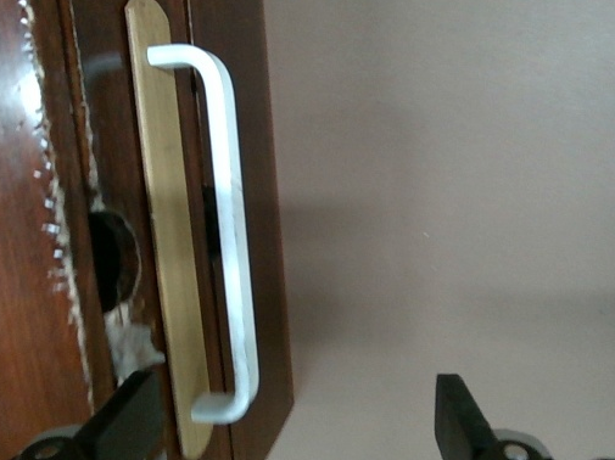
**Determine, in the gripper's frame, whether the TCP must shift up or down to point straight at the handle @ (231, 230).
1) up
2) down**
1

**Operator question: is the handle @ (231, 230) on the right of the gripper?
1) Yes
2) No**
2

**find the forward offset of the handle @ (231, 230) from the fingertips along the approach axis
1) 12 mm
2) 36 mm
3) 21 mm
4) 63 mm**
2

